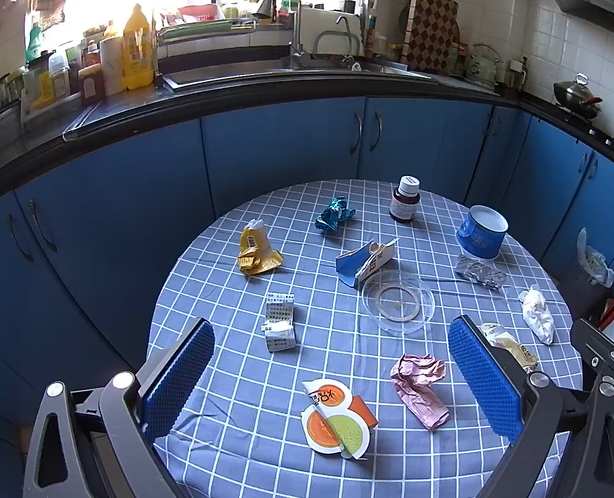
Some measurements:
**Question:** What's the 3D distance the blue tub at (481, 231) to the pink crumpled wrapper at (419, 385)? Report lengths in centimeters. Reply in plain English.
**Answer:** approx 25.5 cm

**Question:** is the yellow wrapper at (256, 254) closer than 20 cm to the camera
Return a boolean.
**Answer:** false

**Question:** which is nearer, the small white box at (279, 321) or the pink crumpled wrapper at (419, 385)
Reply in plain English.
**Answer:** That would be the pink crumpled wrapper.

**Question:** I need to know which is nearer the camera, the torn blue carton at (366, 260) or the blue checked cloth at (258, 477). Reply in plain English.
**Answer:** The blue checked cloth is in front.

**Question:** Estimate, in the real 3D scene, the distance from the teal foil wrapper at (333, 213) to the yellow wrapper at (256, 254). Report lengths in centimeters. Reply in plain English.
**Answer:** My estimate is 12.4 cm.

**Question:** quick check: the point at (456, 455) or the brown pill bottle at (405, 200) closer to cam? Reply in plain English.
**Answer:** The nearer one is the point at (456, 455).

